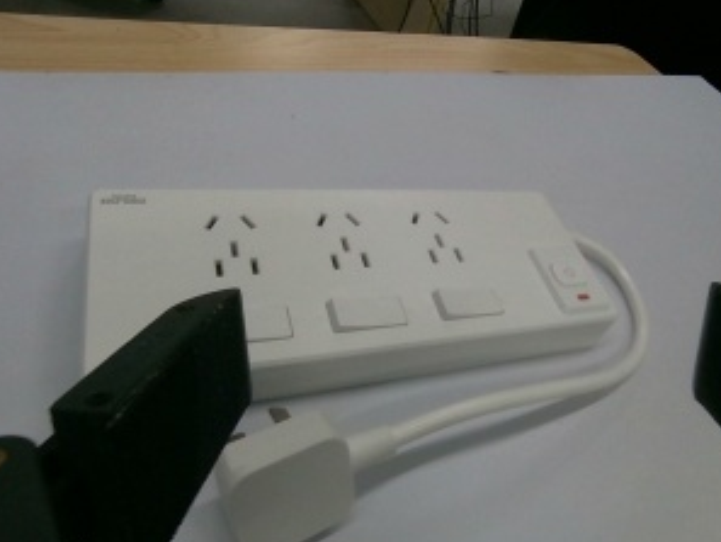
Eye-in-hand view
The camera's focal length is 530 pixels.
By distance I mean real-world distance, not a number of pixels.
If I drew a straight line from point (x=515, y=142) to point (x=491, y=370), how long would it be?
=> 192 millimeters.
Depth estimate for point (x=256, y=134), please.
=> 297 millimeters.
So which is further, point (x=491, y=370) or point (x=248, y=168)?
=> Point (x=248, y=168).
Which is nearer to us in this shot, point (x=542, y=288) or point (x=515, y=142)?
=> Point (x=542, y=288).
